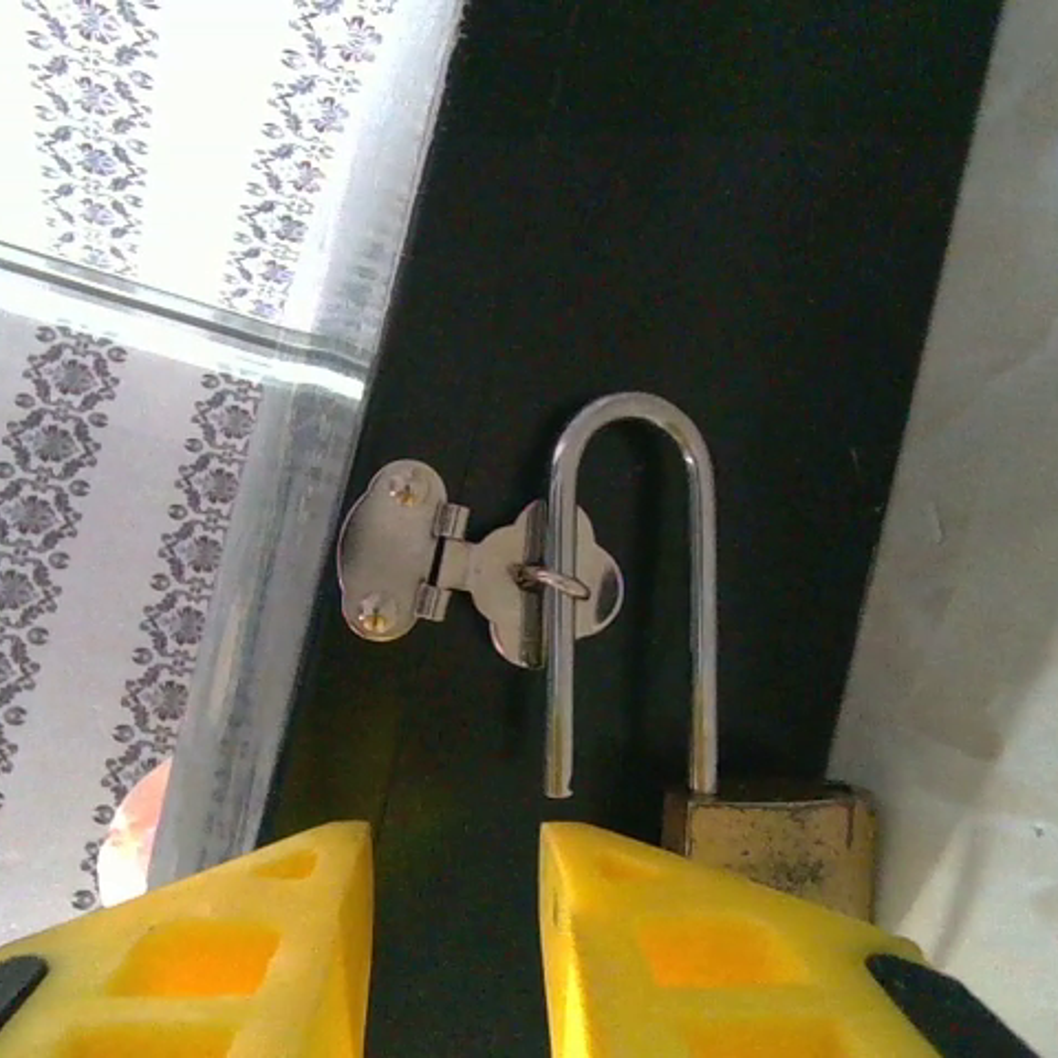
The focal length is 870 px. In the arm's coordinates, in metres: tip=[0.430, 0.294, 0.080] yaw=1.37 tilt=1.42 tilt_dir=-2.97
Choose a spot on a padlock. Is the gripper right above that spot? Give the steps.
Padlock: pixel (801, 838)
Going straight down, the gripper lands at: (939, 933)
Error right in the picture ≈ -0.005 m
Error up in the picture ≈ 0.012 m
Picture right, in the arm's axes = (cos(yaw), sin(yaw)) = (cos(1.37), sin(1.37)) = (0.199, 0.980)
Picture up, in the arm's axes = (-sin(yaw), cos(yaw)) = (-0.980, 0.199)
Move = error right * picture right + error up * picture up = -0.005 * (0.199, 0.980) + 0.012 * (-0.980, 0.199) = (-0.013, -0.003) m
Goal = tip + move = (0.430, 0.294) + (-0.013, -0.003) = (0.417, 0.291) m
Distance to move = sqrt((-0.013)^2 + (-0.003)^2) = 0.013 m
Lined up (within 0.02 m)? 0.013 < 0.02, so yes
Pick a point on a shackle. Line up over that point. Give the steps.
Shackle: pixel (704, 519)
Going straight down, the gripper lands at: (939, 933)
Error right in the picture ≈ 0.018 m (measured in the arm's xy plane; from this camera angle, the point appears left of the landing spot)
Error up in the picture ≈ 0.046 m
Picture right, in the arm's axes = (cos(yaw), sin(yaw)) = (cos(1.37), sin(1.37)) = (0.199, 0.980)
Picture up, in the arm's axes = (-sin(yaw), cos(yaw)) = (-0.980, 0.199)
Move = error right * picture right + error up * picture up = 0.018 * (0.199, 0.980) + 0.046 * (-0.980, 0.199) = (-0.041, 0.027) m
Goal = tip + move = (0.430, 0.294) + (-0.041, 0.027) = (0.389, 0.321) m
Distance to move = sqrt((-0.041)^2 + 0.027^2) = 0.049 m
Lined up before moving (within 0.02 m)? 0.049 >= 0.02, so no
